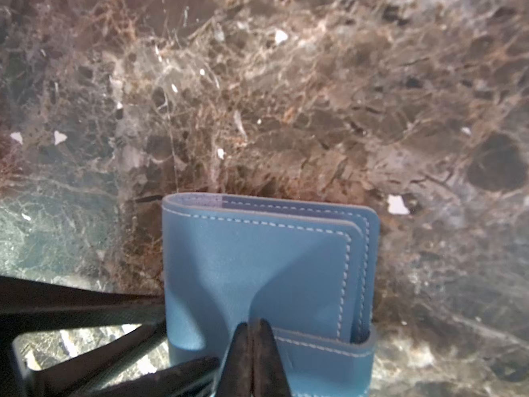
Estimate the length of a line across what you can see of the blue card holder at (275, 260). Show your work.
True size ≈ 7.6 cm
Edges: (165, 300), (371, 306)
Size in the image = √((371 - 165)² + (306 - 300)²) = 206 px
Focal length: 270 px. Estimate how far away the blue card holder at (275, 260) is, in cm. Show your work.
Depth = focal length × true size / size in the image = 270 × 7.6 / 206 = 10.0 cm
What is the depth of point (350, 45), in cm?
8.9
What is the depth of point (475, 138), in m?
0.08
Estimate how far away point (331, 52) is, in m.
0.09
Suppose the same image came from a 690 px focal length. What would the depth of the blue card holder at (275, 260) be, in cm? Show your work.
Depth = focal length × true size / size in the image = 690 × 7.6 / 206 = 25.5 cm
